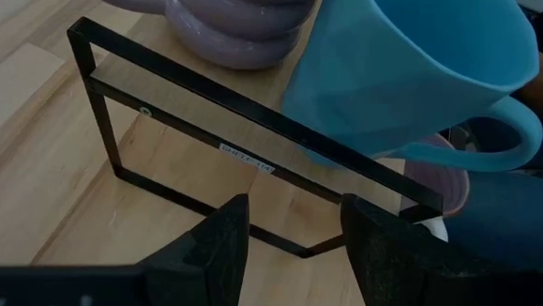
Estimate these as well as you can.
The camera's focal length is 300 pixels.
Question: Say the depth of point (531,33).
Answer: About 4.9 inches

Question: Where along the depth axis is point (444,19), counting from the camera?
Answer: About 5.7 inches

Question: From the camera, how far is point (70,150)?
Answer: About 11.2 inches

